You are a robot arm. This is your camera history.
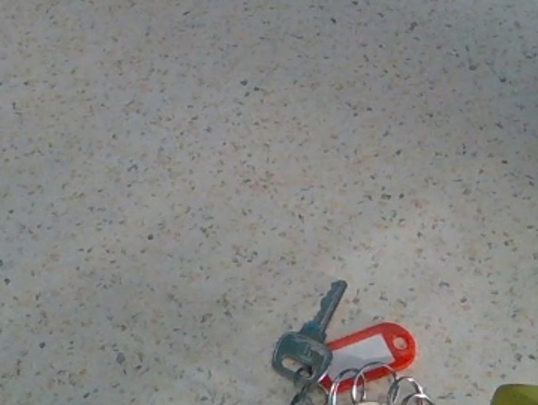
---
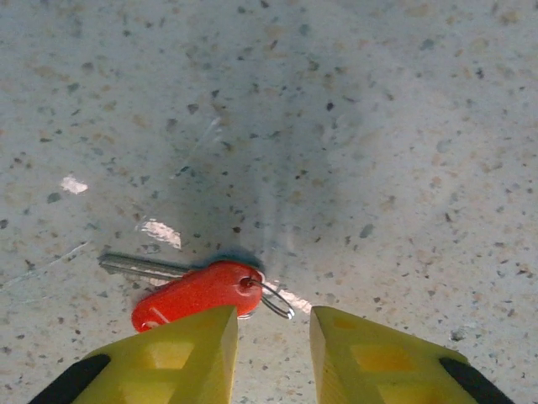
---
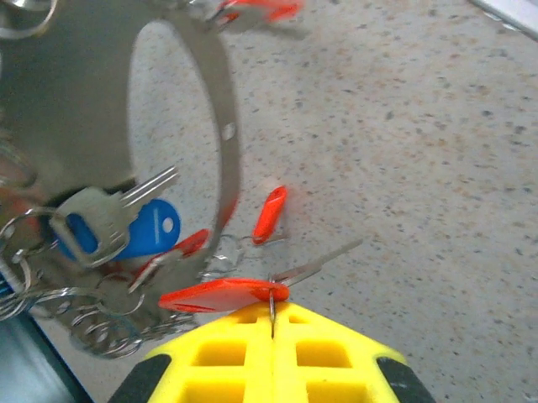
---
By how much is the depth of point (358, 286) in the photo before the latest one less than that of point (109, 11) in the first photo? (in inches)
10.2 inches
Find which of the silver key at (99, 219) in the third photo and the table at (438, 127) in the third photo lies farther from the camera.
the table
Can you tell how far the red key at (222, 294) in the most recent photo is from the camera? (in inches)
3.6 inches
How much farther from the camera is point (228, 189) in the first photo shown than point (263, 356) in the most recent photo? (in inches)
9.7 inches
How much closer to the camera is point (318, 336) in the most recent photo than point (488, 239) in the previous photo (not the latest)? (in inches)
1.5 inches
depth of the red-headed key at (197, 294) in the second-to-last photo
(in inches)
4.2 inches
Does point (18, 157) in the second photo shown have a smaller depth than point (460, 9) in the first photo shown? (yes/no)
yes
